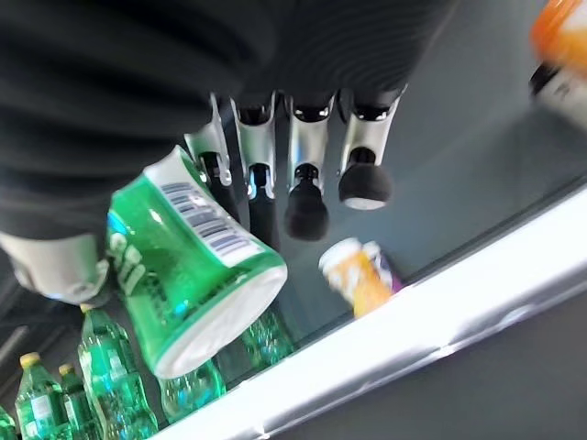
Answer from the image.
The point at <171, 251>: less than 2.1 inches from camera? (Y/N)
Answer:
N
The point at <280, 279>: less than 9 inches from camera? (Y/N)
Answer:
Y
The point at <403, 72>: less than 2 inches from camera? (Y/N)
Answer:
N
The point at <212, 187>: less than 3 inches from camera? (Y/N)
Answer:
N
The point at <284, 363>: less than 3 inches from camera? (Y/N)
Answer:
N
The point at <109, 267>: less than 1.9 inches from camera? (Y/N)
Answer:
N
